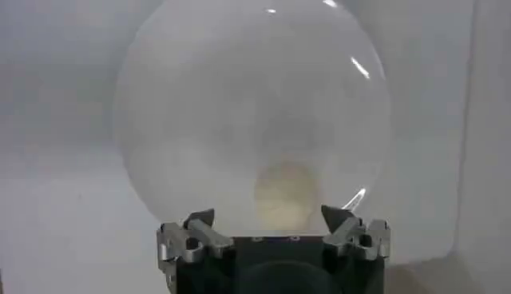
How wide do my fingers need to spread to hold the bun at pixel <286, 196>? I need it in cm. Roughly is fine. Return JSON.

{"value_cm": 8}

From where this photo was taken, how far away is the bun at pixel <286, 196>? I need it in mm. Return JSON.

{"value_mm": 322}

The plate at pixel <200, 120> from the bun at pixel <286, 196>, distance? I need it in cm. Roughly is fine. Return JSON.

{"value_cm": 14}

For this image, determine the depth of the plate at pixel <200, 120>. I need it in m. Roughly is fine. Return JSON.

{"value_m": 0.29}

